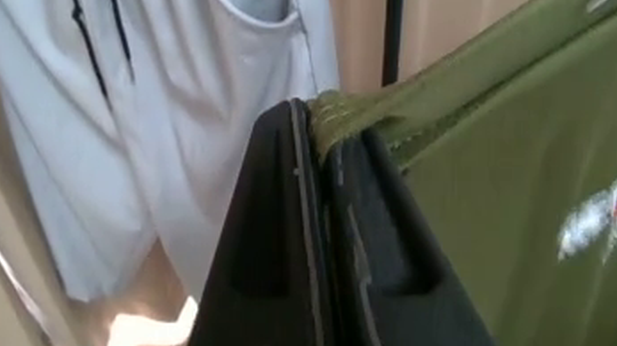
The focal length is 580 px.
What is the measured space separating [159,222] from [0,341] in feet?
1.457

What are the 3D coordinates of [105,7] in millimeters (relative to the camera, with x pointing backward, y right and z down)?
(-509, -184, -150)

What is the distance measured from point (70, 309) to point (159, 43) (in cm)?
62.9

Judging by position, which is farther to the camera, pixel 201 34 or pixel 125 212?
pixel 125 212

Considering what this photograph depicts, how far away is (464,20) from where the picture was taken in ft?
3.829

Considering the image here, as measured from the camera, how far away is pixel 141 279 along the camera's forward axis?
1.038 meters

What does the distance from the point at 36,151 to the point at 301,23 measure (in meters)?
0.474

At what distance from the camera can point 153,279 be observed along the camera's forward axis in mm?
1050

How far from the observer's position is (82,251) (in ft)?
2.859

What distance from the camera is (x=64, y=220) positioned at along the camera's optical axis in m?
0.824

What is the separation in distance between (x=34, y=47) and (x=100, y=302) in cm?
56.8

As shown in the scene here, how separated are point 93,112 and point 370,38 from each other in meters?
0.549

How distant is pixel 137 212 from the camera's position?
0.801 m

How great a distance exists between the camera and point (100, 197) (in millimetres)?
773

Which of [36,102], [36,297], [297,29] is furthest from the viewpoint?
[36,297]

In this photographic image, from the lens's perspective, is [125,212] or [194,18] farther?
[125,212]

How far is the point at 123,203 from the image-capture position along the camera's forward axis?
2.565 feet

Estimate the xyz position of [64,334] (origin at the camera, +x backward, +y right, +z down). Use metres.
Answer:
(-0.970, -0.414, 0.274)

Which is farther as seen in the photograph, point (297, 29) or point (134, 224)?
point (134, 224)

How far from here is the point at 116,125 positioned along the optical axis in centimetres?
61.3

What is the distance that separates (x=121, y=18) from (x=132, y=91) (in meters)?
0.085

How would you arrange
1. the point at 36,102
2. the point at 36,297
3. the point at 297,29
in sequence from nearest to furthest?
the point at 297,29
the point at 36,102
the point at 36,297

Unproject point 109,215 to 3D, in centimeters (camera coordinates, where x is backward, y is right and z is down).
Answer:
(-79.6, -27.8, 5.9)
